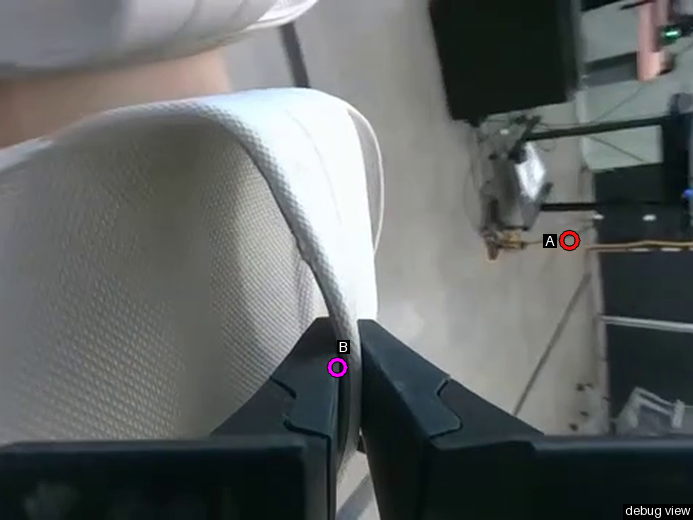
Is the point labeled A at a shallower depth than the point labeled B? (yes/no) no
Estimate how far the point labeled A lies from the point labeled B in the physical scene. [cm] I'd say 465cm.
